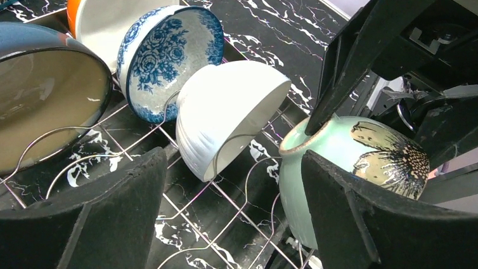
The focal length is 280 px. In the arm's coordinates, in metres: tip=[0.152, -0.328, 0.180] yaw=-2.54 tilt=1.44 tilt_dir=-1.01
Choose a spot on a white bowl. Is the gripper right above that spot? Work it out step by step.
White bowl: pixel (232, 94)
Spot straight below the gripper: (188, 217)
Error right in the image ≈ 0.005 m
Error up in the image ≈ 0.057 m
Image right, in the arm's axes = (cos(yaw), sin(yaw)) = (cos(-2.54), sin(-2.54)) = (-0.824, -0.566)
Image up, in the arm's axes = (-sin(yaw), cos(yaw)) = (0.566, -0.824)
Move = error right * image right + error up * image up = 0.005 * (-0.824, -0.566) + 0.057 * (0.566, -0.824) = (0.028, -0.050) m
New position = tip + move = (0.152, -0.328) + (0.028, -0.050) = (0.180, -0.378) m
Length of the move = sqrt(0.028^2 + (-0.050)^2) = 0.057 m
Lined up (within 0.02 m)? 0.057 >= 0.02, so no
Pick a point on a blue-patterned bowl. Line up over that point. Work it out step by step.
Blue-patterned bowl: pixel (173, 42)
Spot straight below the gripper: (188, 217)
Error right in the image ≈ -0.044 m
Error up in the image ≈ 0.158 m
Image right, in the arm's axes = (cos(yaw), sin(yaw)) = (cos(-2.54), sin(-2.54)) = (-0.824, -0.566)
Image up, in the arm's axes = (-sin(yaw), cos(yaw)) = (0.566, -0.824)
Move = error right * image right + error up * image up = -0.044 * (-0.824, -0.566) + 0.158 * (0.566, -0.824) = (0.126, -0.105) m
New position = tip + move = (0.152, -0.328) + (0.126, -0.105) = (0.278, -0.433) m
Length of the move = sqrt(0.126^2 + (-0.105)^2) = 0.164 m
Lined up before the move (within 0.02 m)? 0.164 >= 0.02, so no
